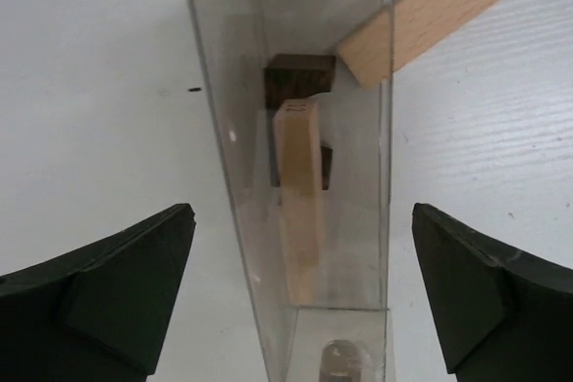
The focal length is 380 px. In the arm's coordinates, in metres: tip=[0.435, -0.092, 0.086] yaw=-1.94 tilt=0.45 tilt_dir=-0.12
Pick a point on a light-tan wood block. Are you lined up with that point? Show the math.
Light-tan wood block: pixel (295, 121)
Spot straight below the gripper: (310, 172)
Error right in the image ≈ -0.007 m
Error up in the image ≈ 0.026 m
Image right, in the arm's axes = (cos(yaw), sin(yaw)) = (cos(-1.94), sin(-1.94)) = (-0.361, -0.933)
Image up, in the arm's axes = (-sin(yaw), cos(yaw)) = (0.933, -0.361)
Move = error right × image right + error up × image up = -0.007 × (-0.361, -0.933) + 0.026 × (0.933, -0.361) = (0.027, -0.003) m
New position = tip + move = (0.435, -0.092) + (0.027, -0.003) = (0.462, -0.095) m
Distance to move = √(0.027² + (-0.003)²) = 0.027 m
Lined up (within 0.02 m)? 0.027 ≥ 0.02, so no
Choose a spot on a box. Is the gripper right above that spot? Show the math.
Box: pixel (263, 6)
Spot straight below the gripper: (310, 172)
Error right in the image ≈ -0.026 m
Error up in the image ≈ 0.071 m
Image right, in the arm's axes = (cos(yaw), sin(yaw)) = (cos(-1.94), sin(-1.94)) = (-0.361, -0.933)
Image up, in the arm's axes = (-sin(yaw), cos(yaw)) = (0.933, -0.361)
Move = error right × image right + error up × image up = -0.026 × (-0.361, -0.933) + 0.071 × (0.933, -0.361) = (0.076, -0.001) m
New position = tip + move = (0.435, -0.092) + (0.076, -0.001) = (0.511, -0.093) m
Distance to move = √(0.076² + (-0.001)²) = 0.076 m
Lined up (within 0.02 m)? 0.076 ≥ 0.02, so no
